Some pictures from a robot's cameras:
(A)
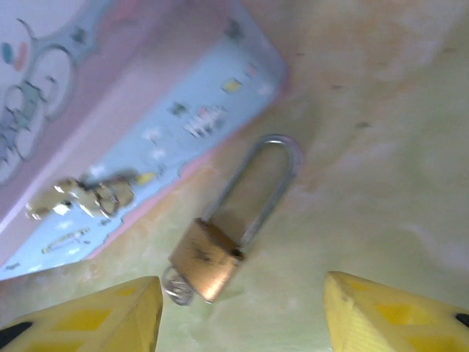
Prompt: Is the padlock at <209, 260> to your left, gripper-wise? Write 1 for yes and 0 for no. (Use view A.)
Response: 1

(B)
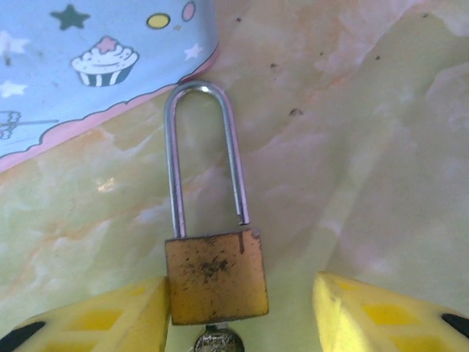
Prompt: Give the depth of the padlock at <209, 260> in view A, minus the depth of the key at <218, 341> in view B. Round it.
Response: 4 cm

